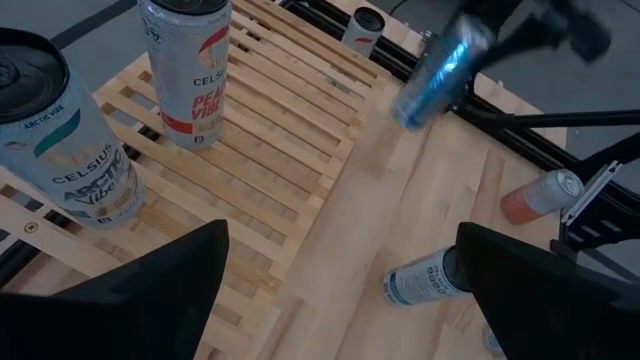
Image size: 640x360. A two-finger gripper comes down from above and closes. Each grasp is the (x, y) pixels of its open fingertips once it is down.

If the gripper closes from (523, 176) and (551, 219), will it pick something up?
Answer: No

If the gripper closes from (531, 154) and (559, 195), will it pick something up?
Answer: No

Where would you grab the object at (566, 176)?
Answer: [[540, 170], [569, 212]]

